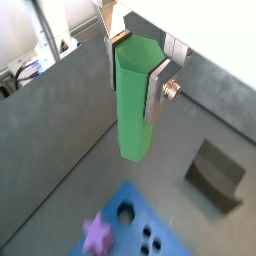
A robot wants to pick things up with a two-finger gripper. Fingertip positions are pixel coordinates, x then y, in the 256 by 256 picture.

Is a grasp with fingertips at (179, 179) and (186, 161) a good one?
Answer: No

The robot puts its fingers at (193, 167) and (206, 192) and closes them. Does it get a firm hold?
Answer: No

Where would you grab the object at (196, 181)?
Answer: [[197, 191], [204, 171]]

